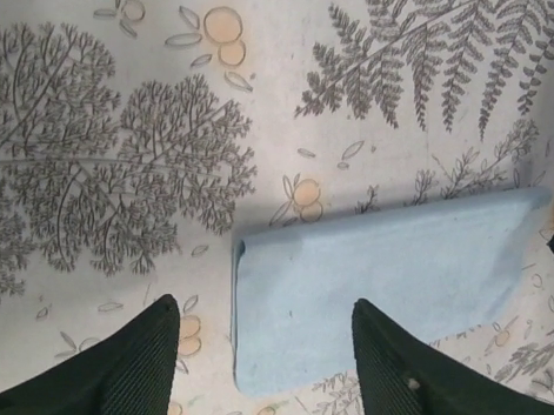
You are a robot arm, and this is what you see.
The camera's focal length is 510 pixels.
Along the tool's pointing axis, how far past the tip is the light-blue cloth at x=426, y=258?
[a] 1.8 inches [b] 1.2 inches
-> [a]
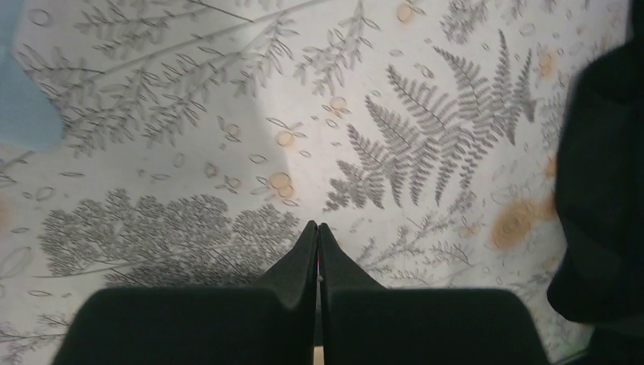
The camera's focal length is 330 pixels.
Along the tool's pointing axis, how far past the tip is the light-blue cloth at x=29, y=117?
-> 1.0 inches
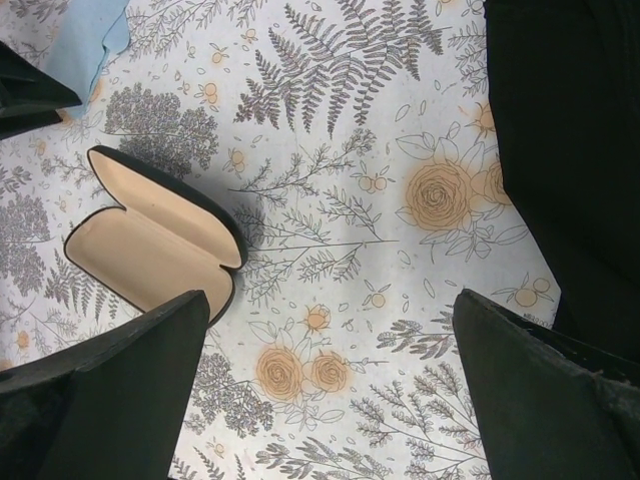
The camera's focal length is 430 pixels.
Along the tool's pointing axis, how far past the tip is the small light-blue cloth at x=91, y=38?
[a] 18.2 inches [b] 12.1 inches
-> [b]
